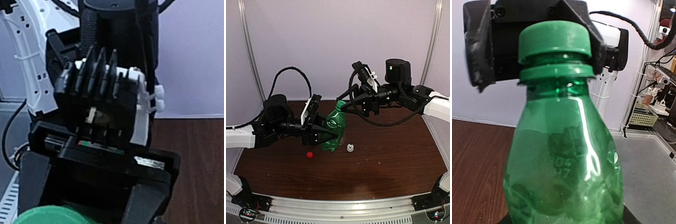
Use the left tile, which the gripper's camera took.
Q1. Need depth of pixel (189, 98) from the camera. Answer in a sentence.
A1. The camera sees pixel (189, 98) at a depth of 75.5 centimeters.

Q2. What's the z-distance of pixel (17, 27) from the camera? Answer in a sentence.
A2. Looking through the camera, pixel (17, 27) is about 46.5 centimeters away.

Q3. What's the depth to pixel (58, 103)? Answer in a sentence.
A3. In this image, the depth of pixel (58, 103) is roughly 14.6 centimeters.

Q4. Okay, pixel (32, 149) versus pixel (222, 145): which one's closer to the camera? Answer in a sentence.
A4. Between pixel (32, 149) and pixel (222, 145), the one closer to the camera is pixel (32, 149).

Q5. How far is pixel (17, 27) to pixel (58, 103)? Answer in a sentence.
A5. The estimated distance from pixel (58, 103) to pixel (17, 27) is 36.7 centimeters.

